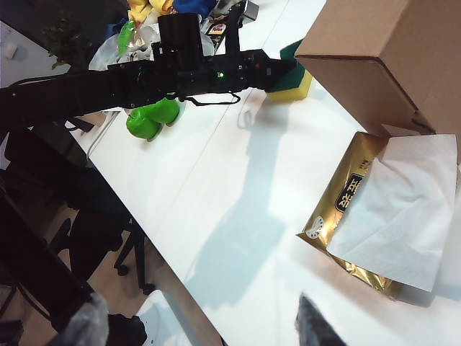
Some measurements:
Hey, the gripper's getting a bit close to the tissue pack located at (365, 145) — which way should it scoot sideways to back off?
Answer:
Left.
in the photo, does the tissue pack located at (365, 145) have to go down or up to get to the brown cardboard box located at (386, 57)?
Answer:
Up.
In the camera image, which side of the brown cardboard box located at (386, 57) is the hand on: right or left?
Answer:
Left.
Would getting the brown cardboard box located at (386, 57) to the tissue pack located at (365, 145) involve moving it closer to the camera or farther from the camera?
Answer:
Farther.
